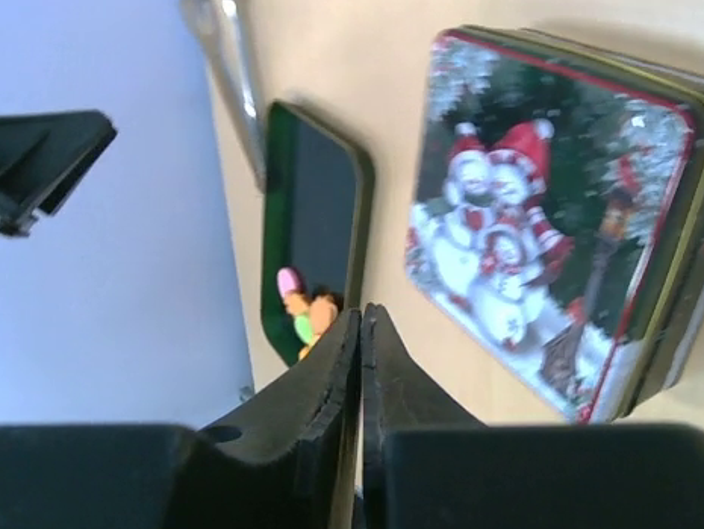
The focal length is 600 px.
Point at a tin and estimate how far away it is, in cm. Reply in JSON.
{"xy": [582, 169], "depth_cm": 27.3}
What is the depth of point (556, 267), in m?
0.29
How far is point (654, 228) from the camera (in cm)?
24.7
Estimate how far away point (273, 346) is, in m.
0.73
